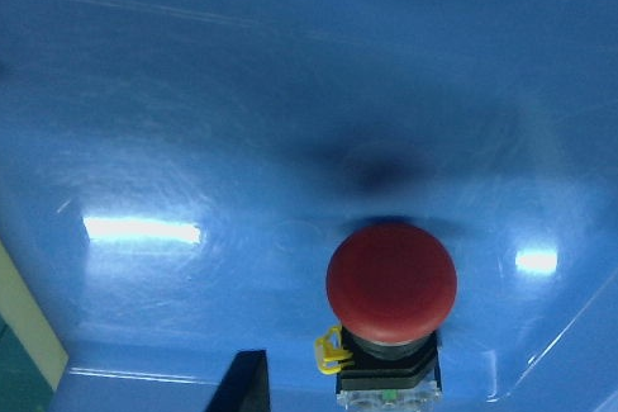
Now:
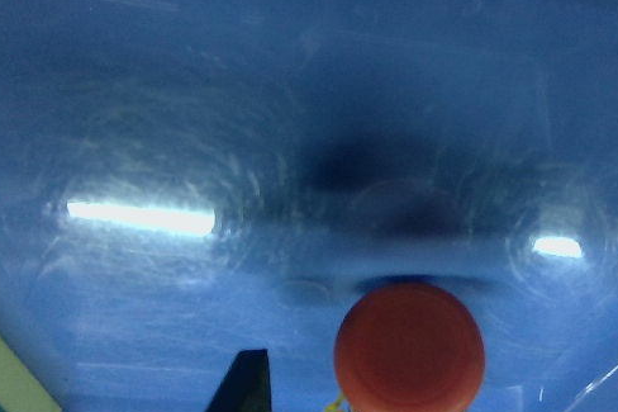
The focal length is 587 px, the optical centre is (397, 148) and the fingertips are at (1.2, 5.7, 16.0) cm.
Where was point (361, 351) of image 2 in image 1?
[350, 274]
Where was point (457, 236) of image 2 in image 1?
[433, 178]
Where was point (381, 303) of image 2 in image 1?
[367, 237]
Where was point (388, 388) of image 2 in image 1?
[372, 304]
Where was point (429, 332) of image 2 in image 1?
[409, 260]
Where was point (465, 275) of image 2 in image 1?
[440, 218]
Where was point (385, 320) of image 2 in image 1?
[370, 250]
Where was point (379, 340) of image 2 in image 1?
[365, 266]
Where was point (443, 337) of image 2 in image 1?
[421, 264]
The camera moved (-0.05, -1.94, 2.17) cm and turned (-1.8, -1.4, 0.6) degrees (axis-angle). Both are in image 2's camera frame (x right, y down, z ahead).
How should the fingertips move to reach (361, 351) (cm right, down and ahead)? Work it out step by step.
Match in image 1: (350, 274)
Lens distortion: small
Without the rotation = (350, 274) rotated by (1.8, 1.4, -0.6) degrees = (366, 255)
Disparity in y = 255 - 351 = -96 px
Pixels from centre = 255 - 148 = 107 px
Depth = (focal length * move down - pixels from centre * move ahead) / disparity = (587 * (-1.94) - 107 * 2.17) / (-96) = (-1138.78 - 232.19) / (-96) = -1370.97 / (-96) = 14.3 cm
Right of the camera = (x - centre x) * depth / focal length = (361 - 397) * 14.3 / 587 = -0.9 cm
Down from the camera = (y - centre y) * depth / focal length = (351 - 148) * 14.3 / 587 = 4.9 cm
From the fingertips = (right, down, depth) - fingertips = (-0.9, 4.9, 14.3) - (1.2, 5.7, 16.0) = (-2.1, -0.8, -1.7) cm
Between the fingers? maybe
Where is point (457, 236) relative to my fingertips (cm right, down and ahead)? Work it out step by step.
Match in image 1: (433, 178)
Lens distortion: small
Without the rotation = (433, 178) rotated by (1.8, 1.4, -0.6) degrees = (448, 159)
Disparity in y = 159 - 236 = -77 px
Pixels from centre = 159 - 148 = 11 px
Depth = (focal length * move down - pixels from centre * move ahead) / disparity = (587 * (-1.94) - 11 * 2.17) / (-77) = (-1138.78 - 23.87) / (-77) = -1162.65 / (-77) = 15.1 cm
Right of the camera = (x - centre x) * depth / focal length = (457 - 397) * 15.1 / 587 = 1.5 cm
Down from the camera = (y - centre y) * depth / focal length = (236 - 148) * 15.1 / 587 = 2.3 cm
From the fingertips = (right, down, depth) - fingertips = (1.5, 2.3, 15.1) - (1.2, 5.7, 16.0) = (0.3, -3.4, -0.9) cm
Between the fingers? no
